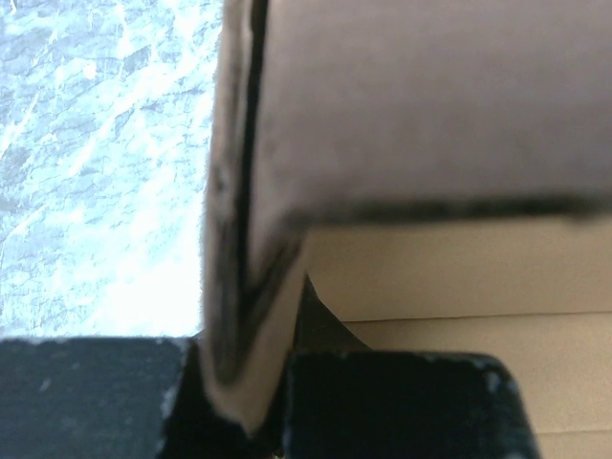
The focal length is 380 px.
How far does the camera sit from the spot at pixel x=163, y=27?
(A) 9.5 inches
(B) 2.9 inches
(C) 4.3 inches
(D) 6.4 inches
(A)
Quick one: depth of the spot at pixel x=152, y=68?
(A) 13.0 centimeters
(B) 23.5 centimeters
(B)
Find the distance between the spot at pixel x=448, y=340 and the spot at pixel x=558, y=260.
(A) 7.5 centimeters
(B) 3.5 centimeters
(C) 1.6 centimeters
(A)
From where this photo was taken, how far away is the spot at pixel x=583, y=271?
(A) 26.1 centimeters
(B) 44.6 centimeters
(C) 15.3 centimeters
(C)
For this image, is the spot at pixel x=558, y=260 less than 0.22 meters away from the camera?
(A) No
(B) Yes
(B)
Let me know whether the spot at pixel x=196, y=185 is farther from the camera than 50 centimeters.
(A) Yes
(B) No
(B)
